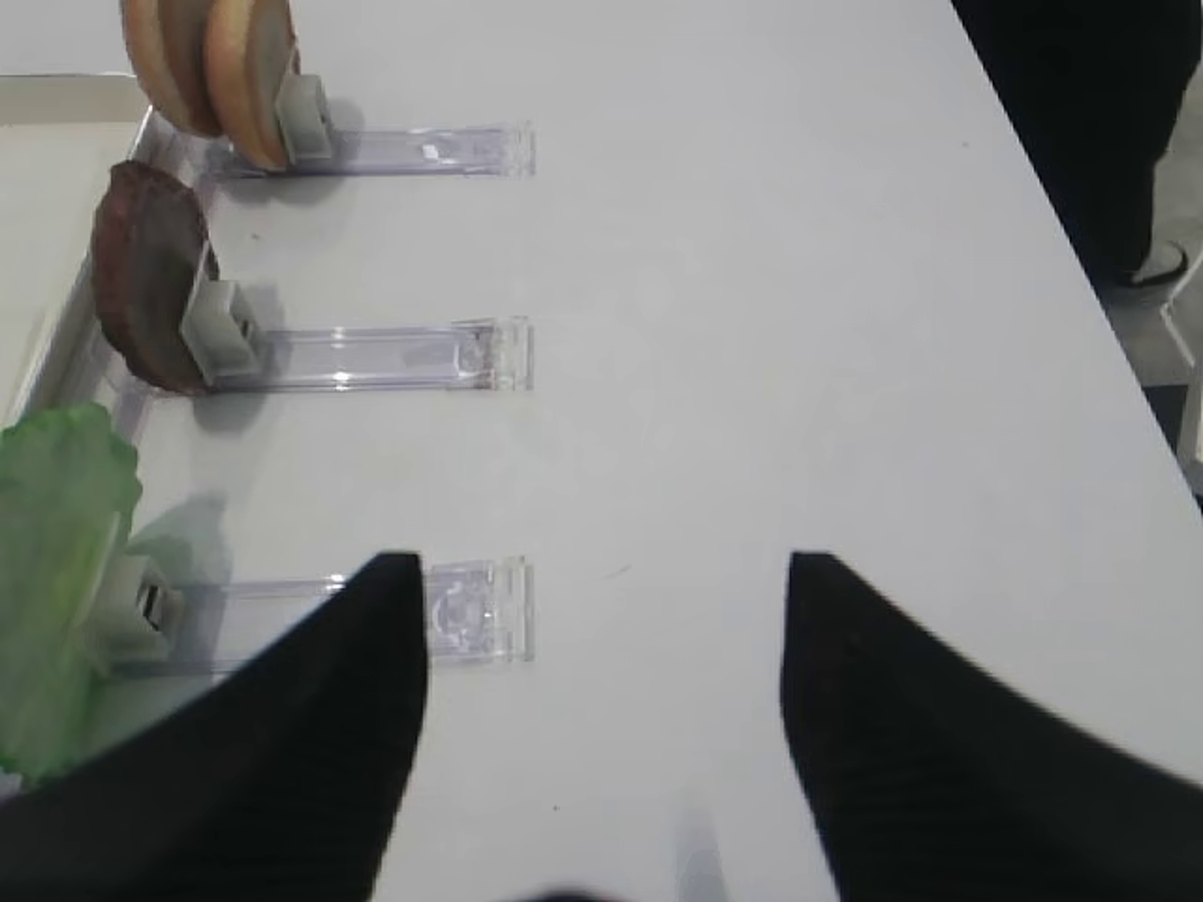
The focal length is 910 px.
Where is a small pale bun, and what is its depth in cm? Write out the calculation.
Pixel: (252, 38)
Edges: (209, 84), (281, 84)
Size in pixels = 281 - 209 = 72 px
Real size: about 3.5 cm
Depth = focal length * real size / size in pixels = 910 * 3.5 / 72 = 44.2 cm
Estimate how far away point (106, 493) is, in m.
0.317
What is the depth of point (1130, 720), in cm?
32.2
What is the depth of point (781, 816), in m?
0.301
